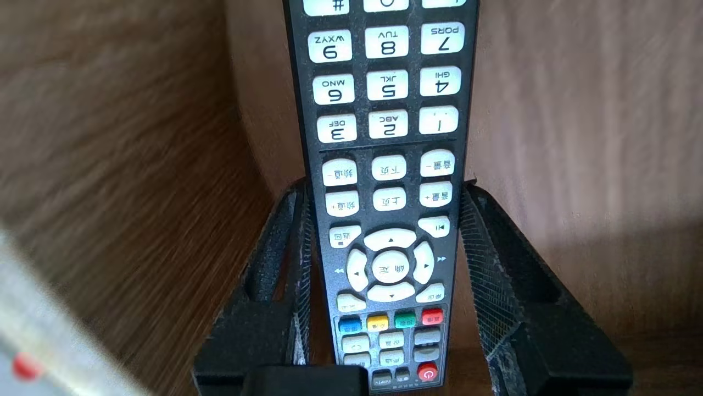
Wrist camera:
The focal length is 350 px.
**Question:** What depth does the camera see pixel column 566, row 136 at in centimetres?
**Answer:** The depth is 14.8 cm.

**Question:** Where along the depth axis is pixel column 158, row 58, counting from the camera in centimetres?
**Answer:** About 11.6 cm from the camera.

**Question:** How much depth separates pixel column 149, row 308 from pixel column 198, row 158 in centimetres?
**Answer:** About 2.4 cm.

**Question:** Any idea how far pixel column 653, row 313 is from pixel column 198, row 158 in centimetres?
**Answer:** About 24.1 cm.

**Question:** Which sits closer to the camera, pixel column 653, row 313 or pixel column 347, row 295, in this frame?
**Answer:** Pixel column 347, row 295 is in front.

